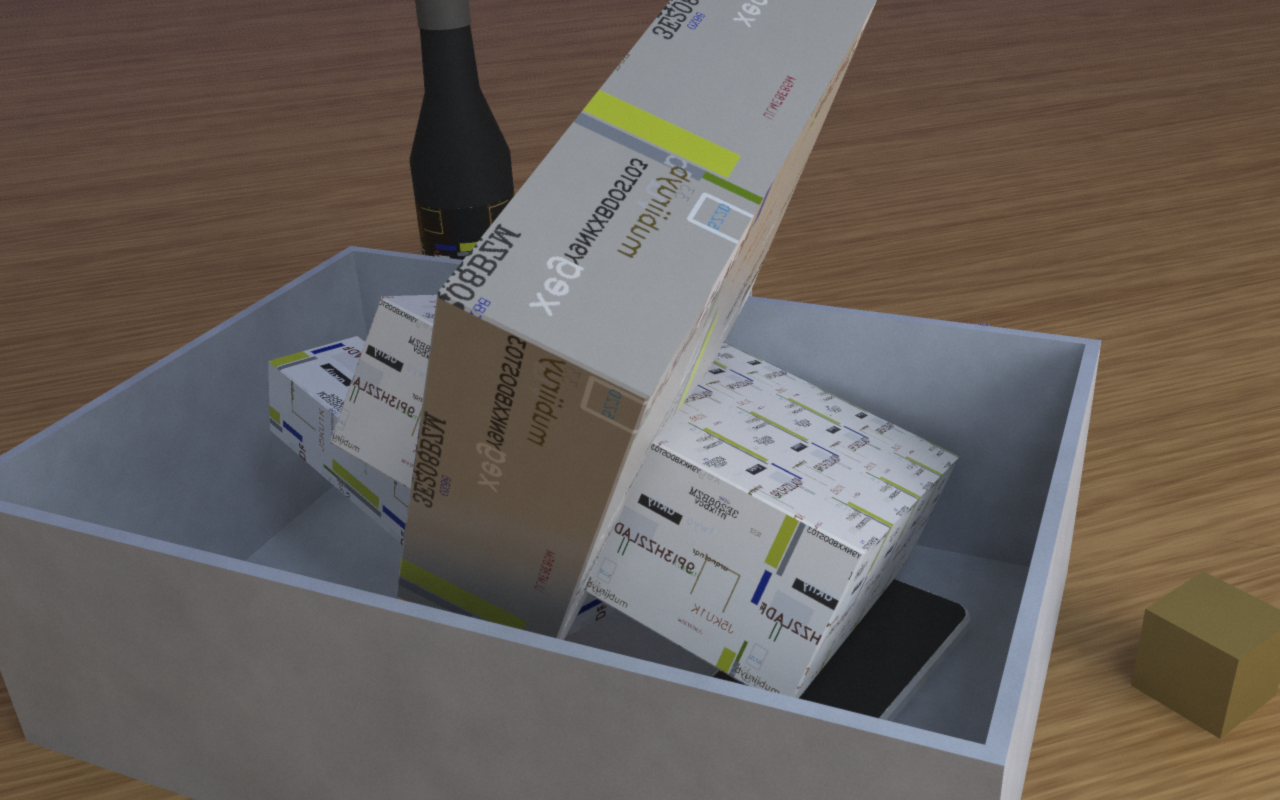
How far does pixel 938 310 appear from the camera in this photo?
83.7 centimetres

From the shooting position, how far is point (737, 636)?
37.8cm

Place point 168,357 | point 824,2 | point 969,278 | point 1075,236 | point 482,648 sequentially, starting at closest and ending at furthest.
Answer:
point 482,648 → point 824,2 → point 168,357 → point 969,278 → point 1075,236

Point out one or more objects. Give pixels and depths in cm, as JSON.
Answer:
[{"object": "box", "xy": [608, 300], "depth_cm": 30.8}]

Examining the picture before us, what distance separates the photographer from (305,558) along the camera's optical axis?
606 mm

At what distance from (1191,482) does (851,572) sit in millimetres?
353

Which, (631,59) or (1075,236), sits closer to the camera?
(631,59)

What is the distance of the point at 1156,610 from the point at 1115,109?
0.893 m

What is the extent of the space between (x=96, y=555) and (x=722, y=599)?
218mm

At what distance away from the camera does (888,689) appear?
19.40 inches

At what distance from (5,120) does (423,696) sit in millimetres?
1283

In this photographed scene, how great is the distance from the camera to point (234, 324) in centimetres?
57.4

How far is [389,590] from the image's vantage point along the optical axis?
22.82 inches

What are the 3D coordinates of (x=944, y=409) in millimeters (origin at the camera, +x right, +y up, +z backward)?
(137, -4, -554)

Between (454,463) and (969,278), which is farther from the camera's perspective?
(969,278)

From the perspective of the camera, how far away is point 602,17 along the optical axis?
1.780 meters

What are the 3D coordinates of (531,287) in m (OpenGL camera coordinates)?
(-0.027, 0.028, -0.305)

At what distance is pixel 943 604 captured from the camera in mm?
539
